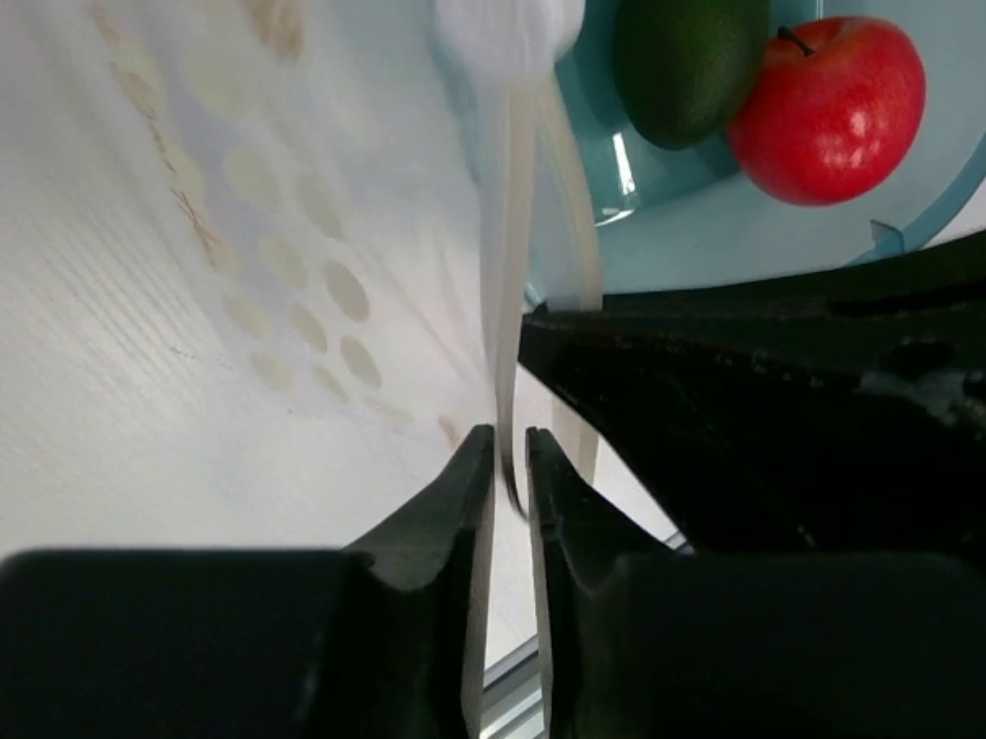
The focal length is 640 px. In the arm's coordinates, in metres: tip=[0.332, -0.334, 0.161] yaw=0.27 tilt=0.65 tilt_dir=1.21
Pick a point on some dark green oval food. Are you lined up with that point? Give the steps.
Dark green oval food: pixel (692, 21)
Spot straight below the gripper: (377, 292)
Error right in the picture ~ 0.109 m
Error up in the picture ~ 0.108 m
Picture right, in the arm's axes = (cos(yaw), sin(yaw)) = (cos(0.27), sin(0.27)) = (0.964, 0.267)
Picture up, in the arm's axes = (-sin(yaw), cos(yaw)) = (-0.267, 0.964)
Move = error right * picture right + error up * picture up = 0.109 * (0.964, 0.267) + 0.108 * (-0.267, 0.964) = (0.076, 0.133) m
Goal = tip + move = (0.332, -0.334) + (0.076, 0.133) = (0.408, -0.201) m
Length of the move = sqrt(0.076**2 + 0.133**2) = 0.153 m
Lined up (within 0.02 m)? 0.153 >= 0.02, so no
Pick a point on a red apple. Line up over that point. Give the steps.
Red apple: pixel (830, 119)
Spot straight below the gripper: (377, 292)
Error right in the picture ~ 0.171 m
Error up in the picture ~ 0.076 m
Picture right, in the arm's axes = (cos(yaw), sin(yaw)) = (cos(0.27), sin(0.27)) = (0.964, 0.267)
Picture up, in the arm's axes = (-sin(yaw), cos(yaw)) = (-0.267, 0.964)
Move = error right * picture right + error up * picture up = 0.171 * (0.964, 0.267) + 0.076 * (-0.267, 0.964) = (0.145, 0.119) m
Goal = tip + move = (0.332, -0.334) + (0.145, 0.119) = (0.477, -0.215) m
Length of the move = sqrt(0.145**2 + 0.119**2) = 0.188 m
Lined up before moving (within 0.02 m)? 0.188 >= 0.02, so no
